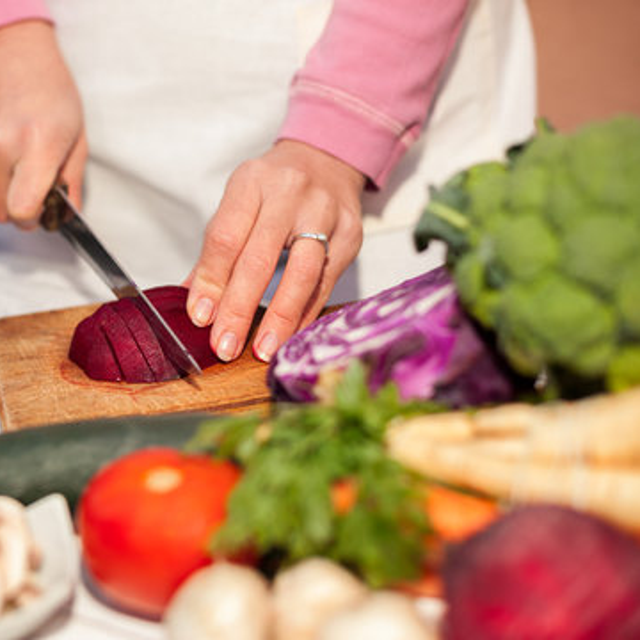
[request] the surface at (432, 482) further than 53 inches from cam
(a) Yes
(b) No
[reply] b
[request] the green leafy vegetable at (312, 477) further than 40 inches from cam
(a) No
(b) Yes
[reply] a
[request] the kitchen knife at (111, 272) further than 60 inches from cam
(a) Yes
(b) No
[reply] b
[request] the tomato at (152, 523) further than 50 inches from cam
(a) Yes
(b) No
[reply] b
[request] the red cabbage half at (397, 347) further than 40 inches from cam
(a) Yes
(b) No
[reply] b
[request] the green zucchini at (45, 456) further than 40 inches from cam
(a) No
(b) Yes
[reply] a
